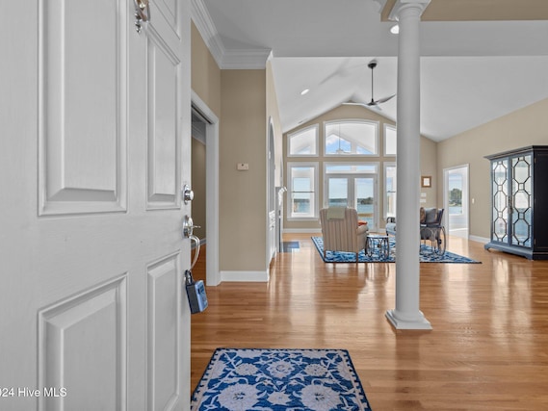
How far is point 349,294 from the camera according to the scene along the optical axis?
10.9 ft

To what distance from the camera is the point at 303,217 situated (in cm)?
999

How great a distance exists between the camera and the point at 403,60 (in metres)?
2.48

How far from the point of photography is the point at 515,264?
4.83m

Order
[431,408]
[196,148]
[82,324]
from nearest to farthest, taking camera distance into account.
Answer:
[82,324] < [431,408] < [196,148]

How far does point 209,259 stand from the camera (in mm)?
3753

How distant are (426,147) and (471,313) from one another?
8.15 m

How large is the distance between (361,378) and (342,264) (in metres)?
3.23

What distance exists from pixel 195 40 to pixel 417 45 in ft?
6.25

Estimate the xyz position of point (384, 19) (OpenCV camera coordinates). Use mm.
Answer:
(994, -1662, 2784)

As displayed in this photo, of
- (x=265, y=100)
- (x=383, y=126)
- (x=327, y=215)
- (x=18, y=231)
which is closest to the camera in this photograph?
(x=18, y=231)

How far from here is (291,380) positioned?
1747mm

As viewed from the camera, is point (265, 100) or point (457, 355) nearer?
point (457, 355)

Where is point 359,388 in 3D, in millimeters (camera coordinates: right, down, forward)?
(457, 970, 1657)

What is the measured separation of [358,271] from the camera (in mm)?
4398

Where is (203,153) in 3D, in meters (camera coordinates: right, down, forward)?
(-1.62, -1.21, 7.44)

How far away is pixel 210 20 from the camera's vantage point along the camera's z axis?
3.08m

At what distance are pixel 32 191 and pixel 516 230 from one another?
6.81 metres

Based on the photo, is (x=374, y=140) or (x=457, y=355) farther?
(x=374, y=140)

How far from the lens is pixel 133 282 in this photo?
33.1 inches

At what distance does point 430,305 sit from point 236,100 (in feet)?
10.2

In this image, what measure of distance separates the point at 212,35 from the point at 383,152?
7.69m

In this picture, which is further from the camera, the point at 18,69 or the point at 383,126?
the point at 383,126
